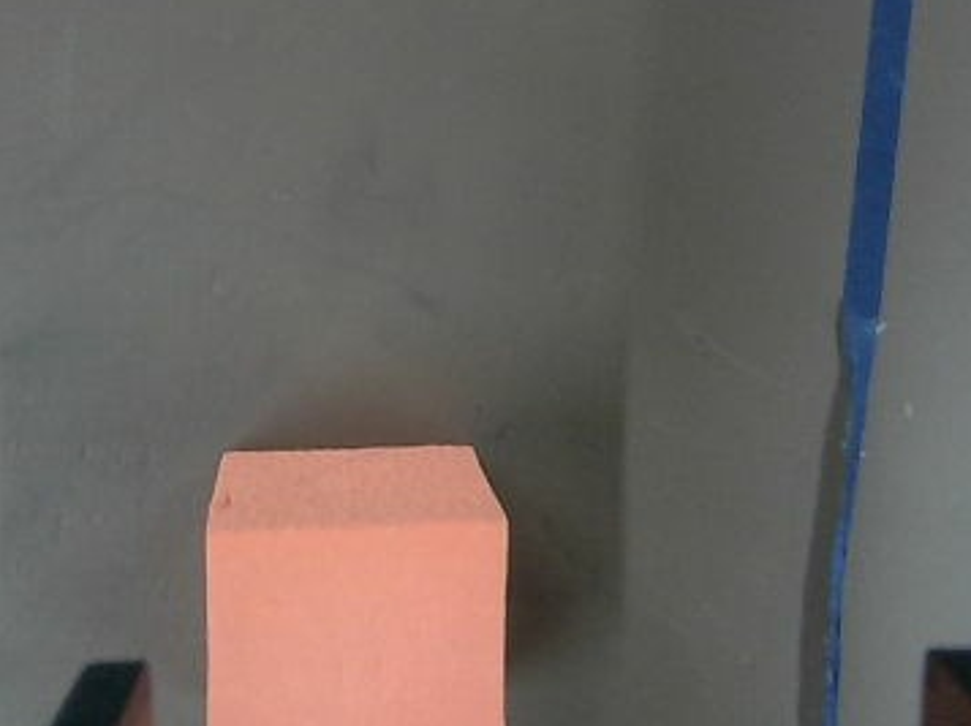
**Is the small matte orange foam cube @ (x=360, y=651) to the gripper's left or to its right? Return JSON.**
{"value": "left"}

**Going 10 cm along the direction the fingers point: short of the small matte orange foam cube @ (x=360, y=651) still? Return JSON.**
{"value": false}

